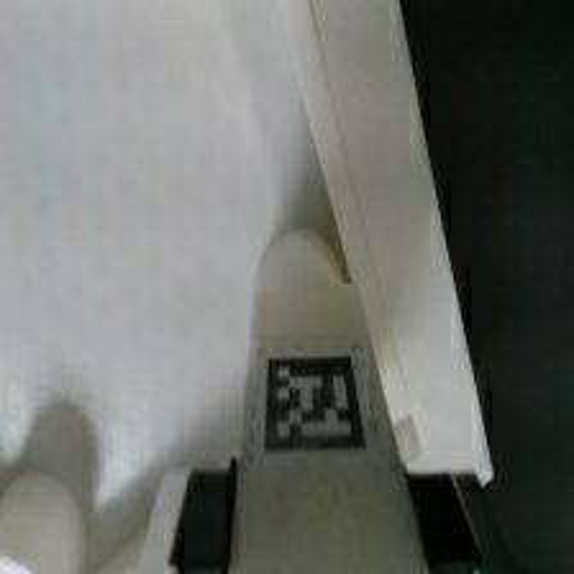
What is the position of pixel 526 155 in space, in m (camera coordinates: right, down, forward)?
(0.084, -0.025, 0.144)

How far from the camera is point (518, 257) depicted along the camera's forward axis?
153 mm

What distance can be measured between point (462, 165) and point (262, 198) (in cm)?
7.1

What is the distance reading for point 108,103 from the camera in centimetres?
13.0

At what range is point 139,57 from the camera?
128 mm

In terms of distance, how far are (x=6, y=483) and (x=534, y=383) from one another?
210 millimetres

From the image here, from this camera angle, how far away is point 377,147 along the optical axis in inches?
4.46

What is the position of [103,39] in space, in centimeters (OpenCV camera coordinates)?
(-5.8, -4.2, 12.6)

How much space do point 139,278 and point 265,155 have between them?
0.051m

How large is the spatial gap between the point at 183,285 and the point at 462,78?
0.342 feet

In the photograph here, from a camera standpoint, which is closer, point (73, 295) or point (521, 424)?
point (73, 295)

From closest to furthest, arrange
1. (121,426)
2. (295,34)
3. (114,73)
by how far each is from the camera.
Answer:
(295,34), (114,73), (121,426)

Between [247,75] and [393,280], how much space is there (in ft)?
0.194

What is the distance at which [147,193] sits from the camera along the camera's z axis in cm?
13.7

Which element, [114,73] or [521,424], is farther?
[521,424]

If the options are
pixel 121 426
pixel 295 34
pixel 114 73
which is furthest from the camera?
pixel 121 426

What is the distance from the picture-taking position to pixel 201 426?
157mm

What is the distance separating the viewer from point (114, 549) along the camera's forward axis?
0.547 ft

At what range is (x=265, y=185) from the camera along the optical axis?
13.9 centimetres

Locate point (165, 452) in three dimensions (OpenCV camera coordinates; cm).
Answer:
(-4.9, 3.7, 15.9)

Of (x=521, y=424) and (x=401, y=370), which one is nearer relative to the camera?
(x=401, y=370)

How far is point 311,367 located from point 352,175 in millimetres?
40

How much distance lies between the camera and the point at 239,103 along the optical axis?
0.436 ft
